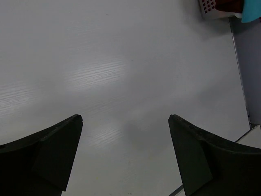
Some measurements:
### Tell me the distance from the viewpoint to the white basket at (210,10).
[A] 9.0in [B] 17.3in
[B] 17.3in

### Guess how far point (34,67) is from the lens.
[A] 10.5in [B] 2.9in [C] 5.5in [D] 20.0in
[A] 10.5in

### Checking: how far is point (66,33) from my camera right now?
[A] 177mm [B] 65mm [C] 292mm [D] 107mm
[C] 292mm

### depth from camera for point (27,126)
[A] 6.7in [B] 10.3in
[B] 10.3in

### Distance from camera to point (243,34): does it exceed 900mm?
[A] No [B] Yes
[A] No

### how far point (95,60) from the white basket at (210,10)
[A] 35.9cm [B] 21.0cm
[A] 35.9cm

